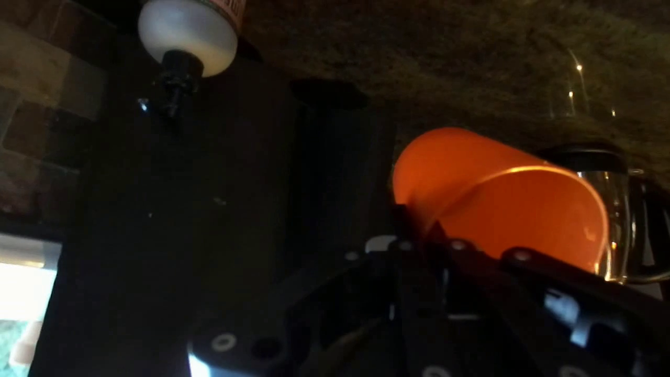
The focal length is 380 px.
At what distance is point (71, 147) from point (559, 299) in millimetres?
349

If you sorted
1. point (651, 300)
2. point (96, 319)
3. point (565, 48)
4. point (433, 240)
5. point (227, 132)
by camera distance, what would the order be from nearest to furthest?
1. point (651, 300)
2. point (433, 240)
3. point (96, 319)
4. point (227, 132)
5. point (565, 48)

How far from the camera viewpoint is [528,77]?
473 mm

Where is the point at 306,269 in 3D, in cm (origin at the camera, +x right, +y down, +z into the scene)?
(-0.9, 2.3, 11.3)

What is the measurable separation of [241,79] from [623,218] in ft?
1.978

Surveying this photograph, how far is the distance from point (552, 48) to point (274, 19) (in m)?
0.304

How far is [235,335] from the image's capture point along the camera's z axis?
3.41 inches

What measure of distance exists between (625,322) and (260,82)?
0.354 metres

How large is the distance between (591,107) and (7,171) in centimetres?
64.7

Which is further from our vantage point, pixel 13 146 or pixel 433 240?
pixel 13 146

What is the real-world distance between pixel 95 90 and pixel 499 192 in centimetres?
32.9

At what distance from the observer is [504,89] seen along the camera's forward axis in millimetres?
497

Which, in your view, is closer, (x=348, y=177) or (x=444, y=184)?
(x=444, y=184)

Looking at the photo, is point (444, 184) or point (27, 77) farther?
point (27, 77)

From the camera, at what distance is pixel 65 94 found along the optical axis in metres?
0.312

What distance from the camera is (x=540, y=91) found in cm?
49.9

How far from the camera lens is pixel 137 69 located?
306 mm

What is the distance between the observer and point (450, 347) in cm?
7.5

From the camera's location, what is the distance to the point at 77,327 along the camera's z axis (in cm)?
25.7

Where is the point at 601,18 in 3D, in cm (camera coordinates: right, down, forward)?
(26.3, -17.1, 38.3)

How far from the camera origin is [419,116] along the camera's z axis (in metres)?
0.563

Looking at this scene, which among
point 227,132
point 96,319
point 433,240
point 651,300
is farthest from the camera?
point 227,132

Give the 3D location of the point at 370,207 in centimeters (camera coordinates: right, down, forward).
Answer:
(3.9, 2.0, 44.5)
